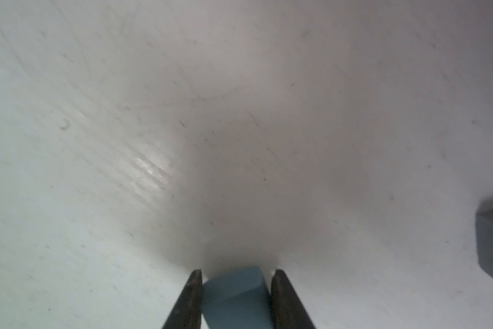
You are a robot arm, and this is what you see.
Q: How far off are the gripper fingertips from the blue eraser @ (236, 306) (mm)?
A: 8 mm in a straight line.
